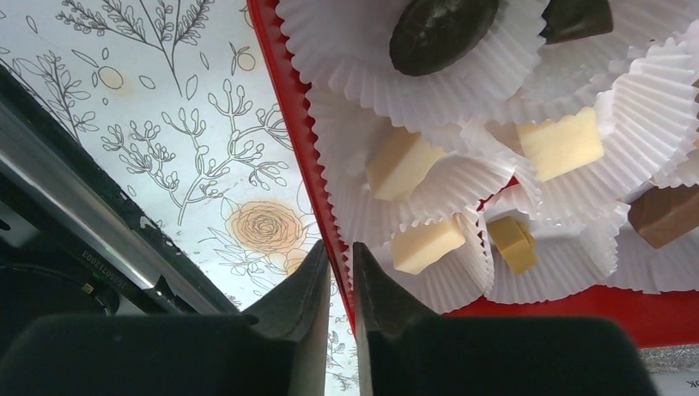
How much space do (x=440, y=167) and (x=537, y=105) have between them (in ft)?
0.14

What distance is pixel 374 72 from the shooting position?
12.3cm

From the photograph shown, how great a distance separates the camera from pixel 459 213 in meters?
0.17

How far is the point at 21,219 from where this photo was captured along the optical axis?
0.18 meters

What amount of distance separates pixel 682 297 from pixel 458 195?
0.13 metres

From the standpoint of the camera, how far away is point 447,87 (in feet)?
0.40

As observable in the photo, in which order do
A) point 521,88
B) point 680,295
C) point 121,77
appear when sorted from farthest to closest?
point 680,295 → point 121,77 → point 521,88

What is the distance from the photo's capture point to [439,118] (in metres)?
0.12

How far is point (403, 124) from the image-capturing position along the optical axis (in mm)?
123

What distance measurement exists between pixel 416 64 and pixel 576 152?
2.95 inches

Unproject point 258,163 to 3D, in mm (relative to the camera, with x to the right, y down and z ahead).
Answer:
(-42, -16, 171)

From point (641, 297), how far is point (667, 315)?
12 mm

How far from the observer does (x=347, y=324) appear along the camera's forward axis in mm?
259

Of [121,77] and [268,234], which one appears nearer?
[121,77]

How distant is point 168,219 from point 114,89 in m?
0.07

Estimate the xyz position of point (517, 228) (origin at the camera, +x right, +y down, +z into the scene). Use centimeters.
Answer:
(8.2, 1.5, 17.9)

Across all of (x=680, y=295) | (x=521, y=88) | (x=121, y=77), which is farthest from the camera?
(x=680, y=295)

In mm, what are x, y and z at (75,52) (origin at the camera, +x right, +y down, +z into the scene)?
(-104, -55, 139)

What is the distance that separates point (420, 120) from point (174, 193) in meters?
0.13

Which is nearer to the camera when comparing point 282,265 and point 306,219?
point 306,219

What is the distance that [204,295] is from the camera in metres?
0.25

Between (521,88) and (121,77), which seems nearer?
(521,88)

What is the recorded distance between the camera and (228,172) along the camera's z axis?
174 millimetres
